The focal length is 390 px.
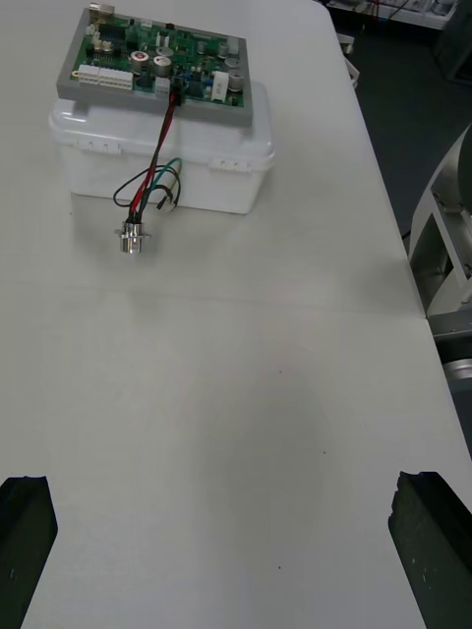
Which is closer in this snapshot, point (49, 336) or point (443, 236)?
point (49, 336)

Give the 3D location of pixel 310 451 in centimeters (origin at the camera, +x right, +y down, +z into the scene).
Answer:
(7.8, 14.0, 38.9)

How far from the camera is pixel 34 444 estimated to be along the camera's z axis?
342 mm

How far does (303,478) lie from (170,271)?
272 millimetres

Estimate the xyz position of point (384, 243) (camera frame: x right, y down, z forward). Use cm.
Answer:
(22.7, -10.5, 57.4)

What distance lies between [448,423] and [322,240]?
283mm

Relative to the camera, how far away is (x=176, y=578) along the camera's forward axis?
0.31 metres

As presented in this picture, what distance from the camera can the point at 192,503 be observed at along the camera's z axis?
0.34 metres

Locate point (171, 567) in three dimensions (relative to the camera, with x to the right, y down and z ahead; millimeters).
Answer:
(-51, 211, 316)

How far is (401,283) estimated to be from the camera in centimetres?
53.9

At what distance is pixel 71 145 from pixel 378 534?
1.660ft

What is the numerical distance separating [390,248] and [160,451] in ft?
1.42

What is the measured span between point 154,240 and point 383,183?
0.41 metres

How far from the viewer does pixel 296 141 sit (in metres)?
0.66

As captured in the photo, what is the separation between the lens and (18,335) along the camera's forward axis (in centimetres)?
38.9

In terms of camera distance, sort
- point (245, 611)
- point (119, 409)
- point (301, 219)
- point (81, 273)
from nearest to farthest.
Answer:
point (245, 611) < point (119, 409) < point (81, 273) < point (301, 219)

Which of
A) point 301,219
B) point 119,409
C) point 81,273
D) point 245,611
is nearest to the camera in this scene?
point 245,611

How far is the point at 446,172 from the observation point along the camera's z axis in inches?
18.02

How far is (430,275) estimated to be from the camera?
0.53 metres

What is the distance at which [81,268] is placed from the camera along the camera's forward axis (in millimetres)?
443

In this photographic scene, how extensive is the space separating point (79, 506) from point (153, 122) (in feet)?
1.26

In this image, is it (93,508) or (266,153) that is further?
(266,153)

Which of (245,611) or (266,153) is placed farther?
(266,153)
